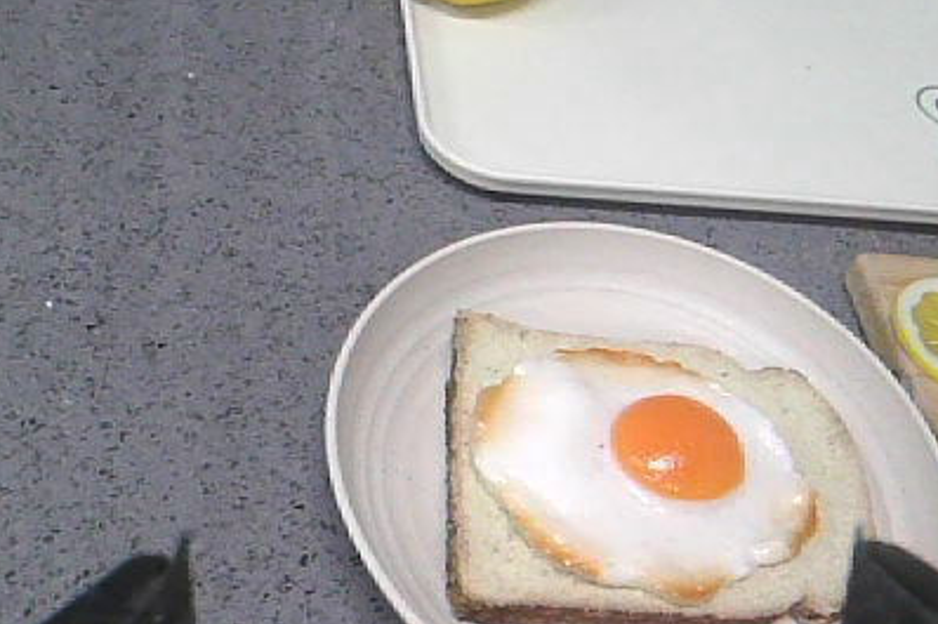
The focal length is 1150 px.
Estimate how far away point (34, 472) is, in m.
0.33
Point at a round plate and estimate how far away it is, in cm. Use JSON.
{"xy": [382, 429], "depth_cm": 35.6}
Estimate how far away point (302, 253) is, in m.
0.41
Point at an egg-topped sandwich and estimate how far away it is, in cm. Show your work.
Position in the image: (649, 474)
Edges: (448, 467), (862, 482)
Size in pixels = √((862 − 448)² + (482 − 467)²) = 414 px
Physical size ≈ 13.4 cm
Depth = focal length × physical size / size in pixels = 1150 × 13.4 / 414 = 37.2 cm
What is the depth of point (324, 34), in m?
0.50
